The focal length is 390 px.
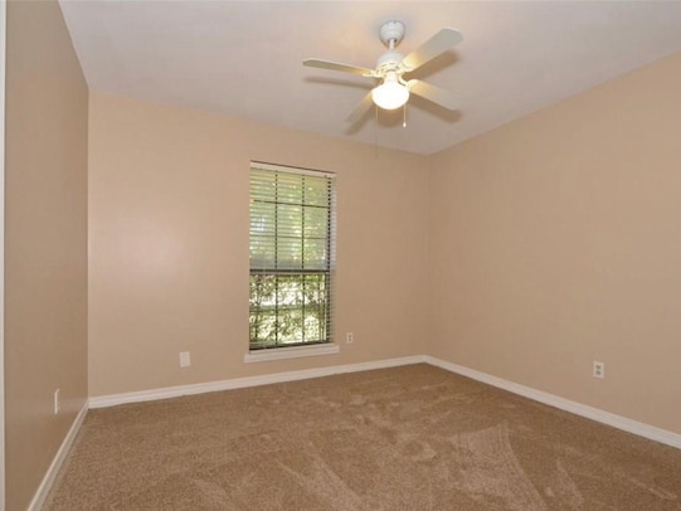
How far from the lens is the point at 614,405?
2770 mm

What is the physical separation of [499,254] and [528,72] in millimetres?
1639

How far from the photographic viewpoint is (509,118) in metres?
3.59

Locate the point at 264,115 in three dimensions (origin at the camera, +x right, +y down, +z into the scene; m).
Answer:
(-0.68, -1.28, 3.62)

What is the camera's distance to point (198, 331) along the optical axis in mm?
3517

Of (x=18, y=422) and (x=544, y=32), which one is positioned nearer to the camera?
(x=18, y=422)

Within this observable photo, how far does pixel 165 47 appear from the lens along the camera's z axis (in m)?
2.57

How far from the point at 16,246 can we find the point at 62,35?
1.43m

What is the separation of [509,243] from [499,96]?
51.5 inches

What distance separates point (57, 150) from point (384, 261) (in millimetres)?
3082

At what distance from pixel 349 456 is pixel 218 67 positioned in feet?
8.89

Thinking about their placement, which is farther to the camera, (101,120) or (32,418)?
(101,120)

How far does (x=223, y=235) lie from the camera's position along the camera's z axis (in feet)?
11.9

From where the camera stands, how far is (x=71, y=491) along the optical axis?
1991mm

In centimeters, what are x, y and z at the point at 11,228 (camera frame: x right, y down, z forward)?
(-125, -10, 154)

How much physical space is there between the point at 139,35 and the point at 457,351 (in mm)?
3863

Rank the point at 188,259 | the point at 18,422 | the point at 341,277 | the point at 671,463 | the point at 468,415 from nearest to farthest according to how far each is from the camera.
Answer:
the point at 18,422 < the point at 671,463 < the point at 468,415 < the point at 188,259 < the point at 341,277

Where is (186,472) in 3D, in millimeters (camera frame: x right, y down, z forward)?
(-828, 1174, 2158)

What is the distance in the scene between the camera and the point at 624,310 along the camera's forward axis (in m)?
2.74

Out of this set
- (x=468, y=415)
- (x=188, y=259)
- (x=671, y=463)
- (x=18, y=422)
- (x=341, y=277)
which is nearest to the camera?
(x=18, y=422)

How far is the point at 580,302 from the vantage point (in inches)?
119

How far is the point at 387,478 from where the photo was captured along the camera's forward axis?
2.08m

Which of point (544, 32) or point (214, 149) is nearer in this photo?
point (544, 32)
